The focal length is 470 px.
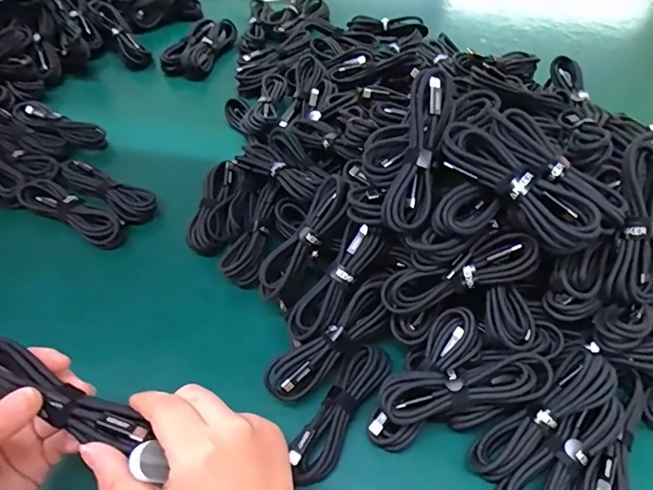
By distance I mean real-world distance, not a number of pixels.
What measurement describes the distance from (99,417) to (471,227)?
0.250 metres

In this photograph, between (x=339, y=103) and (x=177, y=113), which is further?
(x=177, y=113)

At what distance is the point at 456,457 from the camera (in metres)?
0.332

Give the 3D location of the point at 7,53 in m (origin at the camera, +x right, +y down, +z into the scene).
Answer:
(-0.399, -0.241, 0.636)

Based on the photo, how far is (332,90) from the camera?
54.3 centimetres

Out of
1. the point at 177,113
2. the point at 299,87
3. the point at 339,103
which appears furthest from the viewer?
the point at 177,113

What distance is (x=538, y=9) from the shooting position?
0.726 metres

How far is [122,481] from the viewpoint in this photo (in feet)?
0.804

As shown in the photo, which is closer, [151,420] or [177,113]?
[151,420]

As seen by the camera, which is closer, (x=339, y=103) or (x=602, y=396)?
(x=602, y=396)

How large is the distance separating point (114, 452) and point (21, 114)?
1.546 ft

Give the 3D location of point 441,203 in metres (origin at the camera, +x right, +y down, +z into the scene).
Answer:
(0.079, -0.029, 0.316)

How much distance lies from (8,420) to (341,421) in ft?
0.643

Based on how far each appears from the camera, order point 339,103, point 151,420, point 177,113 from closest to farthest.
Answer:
point 151,420
point 339,103
point 177,113

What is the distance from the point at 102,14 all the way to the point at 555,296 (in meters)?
0.686

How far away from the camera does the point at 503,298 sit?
330mm

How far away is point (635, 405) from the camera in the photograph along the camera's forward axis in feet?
1.064

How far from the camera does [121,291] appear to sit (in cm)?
46.3

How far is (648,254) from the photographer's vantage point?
31.1 cm

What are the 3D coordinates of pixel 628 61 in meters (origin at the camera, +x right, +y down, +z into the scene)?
(0.451, -0.274, 0.666)

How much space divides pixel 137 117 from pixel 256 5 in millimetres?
245

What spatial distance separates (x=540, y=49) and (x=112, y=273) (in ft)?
2.085

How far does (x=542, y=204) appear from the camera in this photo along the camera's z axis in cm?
29.5
